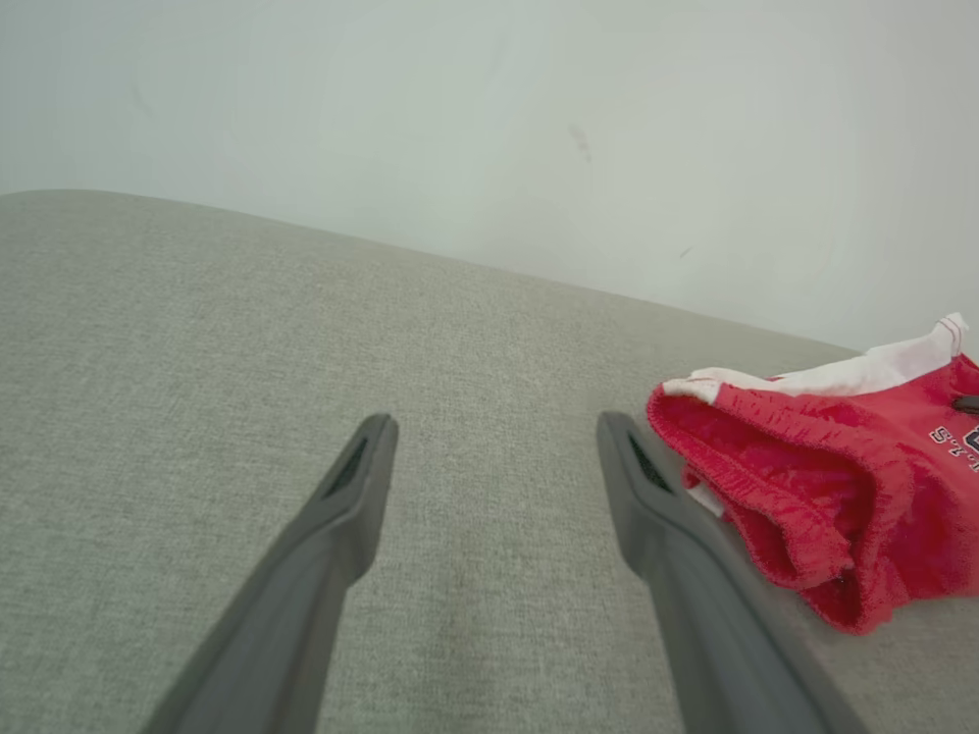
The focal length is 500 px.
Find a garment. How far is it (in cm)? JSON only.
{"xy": [904, 501], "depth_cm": 15.2}
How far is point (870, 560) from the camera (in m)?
0.16
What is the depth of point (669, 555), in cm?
7.1
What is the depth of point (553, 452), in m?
0.22
